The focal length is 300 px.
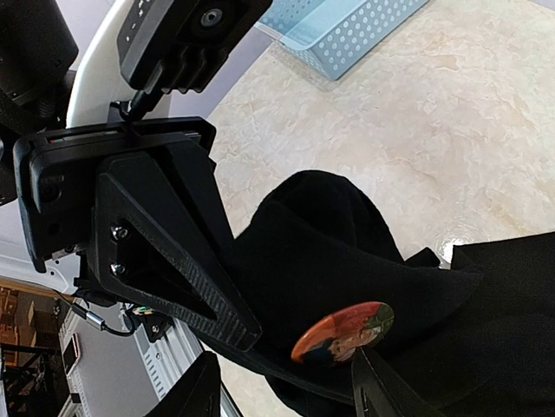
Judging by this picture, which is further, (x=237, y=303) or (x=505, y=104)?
(x=505, y=104)

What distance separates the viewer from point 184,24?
69mm

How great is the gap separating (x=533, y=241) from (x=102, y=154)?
32.3 centimetres

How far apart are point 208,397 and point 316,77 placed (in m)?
0.435

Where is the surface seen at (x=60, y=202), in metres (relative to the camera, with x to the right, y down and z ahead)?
(-0.078, -0.002, 0.085)

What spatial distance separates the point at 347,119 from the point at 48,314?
3696 mm

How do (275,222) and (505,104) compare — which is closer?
(275,222)

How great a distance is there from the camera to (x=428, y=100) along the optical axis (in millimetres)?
308

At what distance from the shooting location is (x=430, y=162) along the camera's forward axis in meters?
0.288

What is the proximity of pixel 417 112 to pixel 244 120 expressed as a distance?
281mm

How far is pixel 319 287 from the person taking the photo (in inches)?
3.84

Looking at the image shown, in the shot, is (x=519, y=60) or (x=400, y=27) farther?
(x=400, y=27)

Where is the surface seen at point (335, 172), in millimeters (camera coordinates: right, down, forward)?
(67, -44, 351)

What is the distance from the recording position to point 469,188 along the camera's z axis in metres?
0.256

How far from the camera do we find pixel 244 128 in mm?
471

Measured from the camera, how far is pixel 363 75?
1.218 ft

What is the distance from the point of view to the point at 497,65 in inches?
10.42
